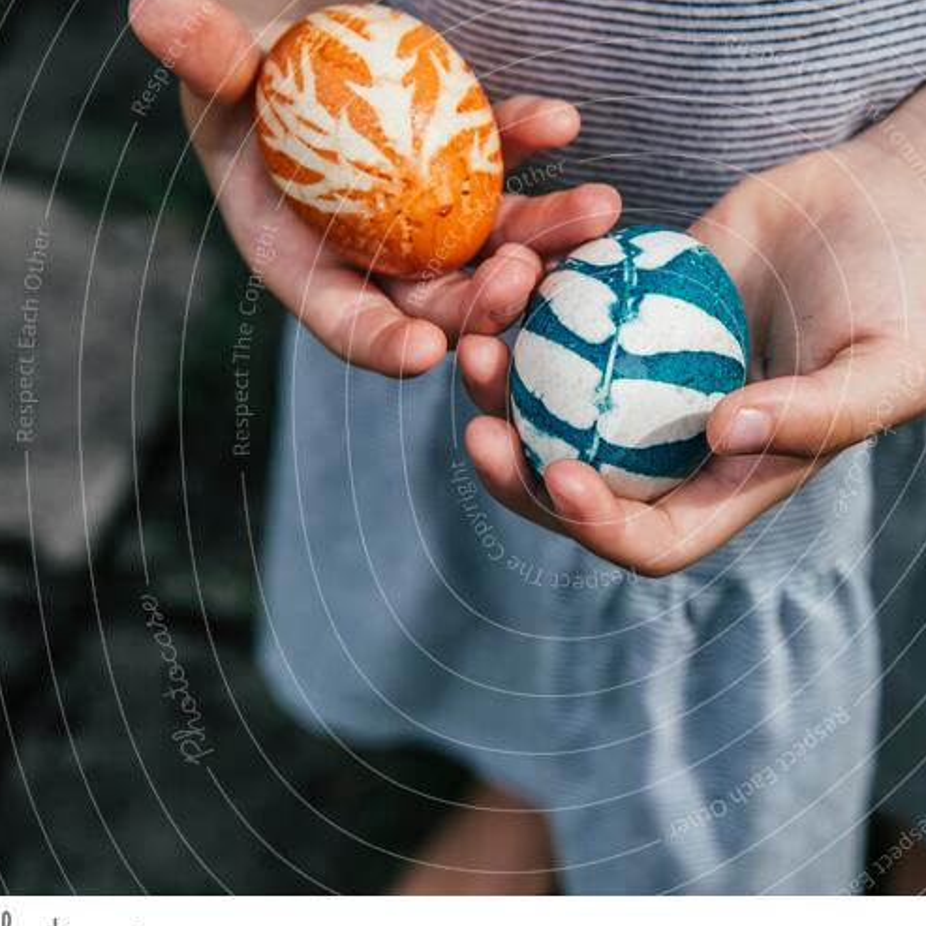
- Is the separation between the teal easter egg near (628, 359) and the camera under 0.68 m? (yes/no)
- yes
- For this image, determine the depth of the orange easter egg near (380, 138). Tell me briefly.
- Depth: 0.34 m.
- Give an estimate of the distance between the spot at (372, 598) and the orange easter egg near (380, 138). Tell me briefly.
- Roughly 0.13 m in a straight line.
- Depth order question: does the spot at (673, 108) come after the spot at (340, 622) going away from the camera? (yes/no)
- no
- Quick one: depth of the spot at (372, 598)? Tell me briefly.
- Roughly 0.43 m from the viewpoint.
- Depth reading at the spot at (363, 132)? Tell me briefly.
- Depth: 0.34 m.
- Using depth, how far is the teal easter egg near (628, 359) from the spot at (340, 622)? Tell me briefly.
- About 0.14 m.
